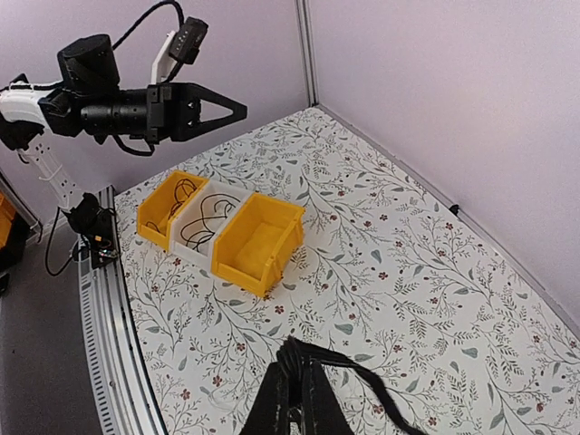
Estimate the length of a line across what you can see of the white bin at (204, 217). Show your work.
Physical size ≈ 18.3 cm
Edges: (184, 259), (224, 184)
Size in pixels = √((224 − 184)² + (259 − 184)²) = 85 px
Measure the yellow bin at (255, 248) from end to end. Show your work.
Physical size ≈ 18.1 cm
Edges: (234, 283), (282, 201)
Size in pixels = √((282 − 234)² + (283 − 201)²) = 95 px
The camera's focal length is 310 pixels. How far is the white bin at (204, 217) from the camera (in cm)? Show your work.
Distance from the camera = focal length × physical size ÷ size in pixels = 310 × 18.3 ÷ 85 = 66.7 cm
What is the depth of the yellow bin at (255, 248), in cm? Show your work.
Distance from the camera = focal length × physical size ÷ size in pixels = 310 × 18.1 ÷ 95 = 59.1 cm
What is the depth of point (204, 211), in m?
0.679
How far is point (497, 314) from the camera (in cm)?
45.7
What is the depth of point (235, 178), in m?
0.788
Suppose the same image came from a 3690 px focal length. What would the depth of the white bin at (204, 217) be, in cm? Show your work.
Distance from the camera = focal length × physical size ÷ size in pixels = 3690 × 18.3 ÷ 85 = 794.4 cm
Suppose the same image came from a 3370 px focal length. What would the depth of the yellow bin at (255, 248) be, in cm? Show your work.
Distance from the camera = focal length × physical size ÷ size in pixels = 3370 × 18.1 ÷ 95 = 642.1 cm
